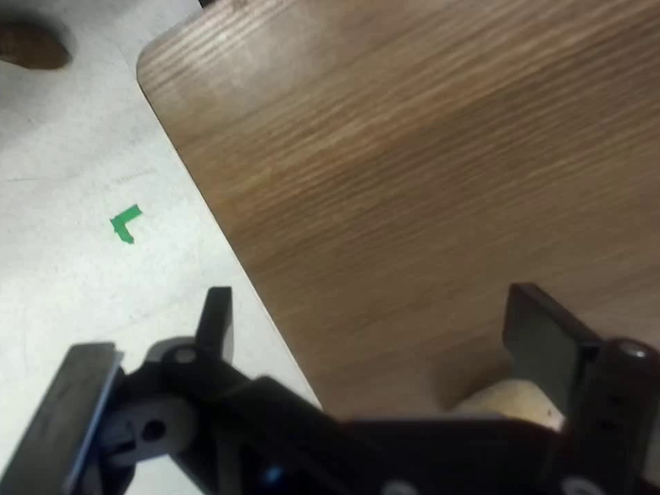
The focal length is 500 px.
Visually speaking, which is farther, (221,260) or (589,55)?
(221,260)

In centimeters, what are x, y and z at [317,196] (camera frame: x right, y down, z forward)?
(-0.7, -2.8, 27.9)

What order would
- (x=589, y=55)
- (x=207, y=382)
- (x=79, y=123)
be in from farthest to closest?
(x=79, y=123)
(x=589, y=55)
(x=207, y=382)

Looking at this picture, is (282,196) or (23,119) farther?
(23,119)

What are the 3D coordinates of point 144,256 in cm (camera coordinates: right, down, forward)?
(-39.4, 2.0, 104.5)

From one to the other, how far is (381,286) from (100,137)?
0.889m

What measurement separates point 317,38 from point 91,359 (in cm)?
20.8

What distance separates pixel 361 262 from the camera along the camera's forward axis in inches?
11.28

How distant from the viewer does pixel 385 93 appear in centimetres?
26.4

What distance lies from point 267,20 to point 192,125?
0.221 ft

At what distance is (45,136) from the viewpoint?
99.4 centimetres

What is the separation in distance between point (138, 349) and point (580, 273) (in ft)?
3.358

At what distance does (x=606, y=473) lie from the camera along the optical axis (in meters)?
0.076

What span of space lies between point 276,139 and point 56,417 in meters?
0.207

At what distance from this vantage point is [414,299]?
0.290m

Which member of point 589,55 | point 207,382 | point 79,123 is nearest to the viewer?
point 207,382

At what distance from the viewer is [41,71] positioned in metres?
0.964

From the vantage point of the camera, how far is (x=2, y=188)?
3.363ft

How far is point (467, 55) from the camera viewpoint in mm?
257

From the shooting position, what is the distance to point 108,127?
981mm

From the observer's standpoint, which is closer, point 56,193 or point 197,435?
point 197,435

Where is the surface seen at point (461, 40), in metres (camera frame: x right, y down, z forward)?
(0.064, -0.102, 0.255)

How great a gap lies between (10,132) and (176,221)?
391mm
